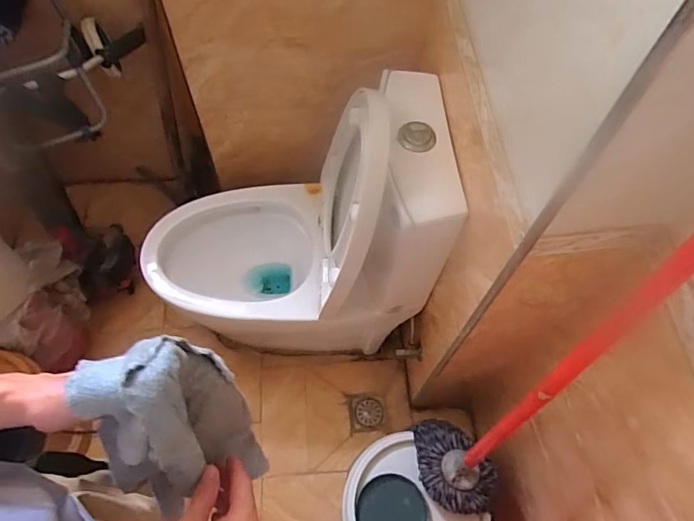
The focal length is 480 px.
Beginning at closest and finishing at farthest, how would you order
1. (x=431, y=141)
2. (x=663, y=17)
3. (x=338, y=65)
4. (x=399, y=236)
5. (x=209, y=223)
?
(x=663, y=17) → (x=431, y=141) → (x=399, y=236) → (x=338, y=65) → (x=209, y=223)

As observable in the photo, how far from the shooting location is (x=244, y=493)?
1.377 feet

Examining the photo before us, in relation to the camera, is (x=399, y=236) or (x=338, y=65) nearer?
(x=399, y=236)

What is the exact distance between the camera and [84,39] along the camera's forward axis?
3.657 feet

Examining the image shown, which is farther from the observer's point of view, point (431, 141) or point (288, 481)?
point (288, 481)

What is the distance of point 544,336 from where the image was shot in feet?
2.963

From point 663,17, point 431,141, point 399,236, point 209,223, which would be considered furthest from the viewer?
point 209,223

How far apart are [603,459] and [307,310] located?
0.617 m

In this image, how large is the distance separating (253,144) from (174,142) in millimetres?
425

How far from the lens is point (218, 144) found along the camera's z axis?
1.208 meters

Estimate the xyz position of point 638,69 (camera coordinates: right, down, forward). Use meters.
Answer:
(0.233, -0.152, 0.385)

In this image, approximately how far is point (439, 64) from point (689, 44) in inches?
29.99

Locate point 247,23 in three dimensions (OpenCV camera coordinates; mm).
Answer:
(-190, -453, 924)

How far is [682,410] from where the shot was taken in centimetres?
58.1

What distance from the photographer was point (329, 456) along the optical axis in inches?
53.38

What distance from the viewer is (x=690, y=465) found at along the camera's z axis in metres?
0.580

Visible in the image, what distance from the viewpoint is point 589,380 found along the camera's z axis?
760 millimetres

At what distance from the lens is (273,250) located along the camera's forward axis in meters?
1.320

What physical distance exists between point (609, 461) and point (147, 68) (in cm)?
133.8

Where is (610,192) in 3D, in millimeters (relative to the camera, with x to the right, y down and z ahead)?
(280, -72, 512)

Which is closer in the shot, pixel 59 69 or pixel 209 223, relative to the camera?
pixel 59 69

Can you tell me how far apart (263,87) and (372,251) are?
447mm

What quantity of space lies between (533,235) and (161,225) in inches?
34.76
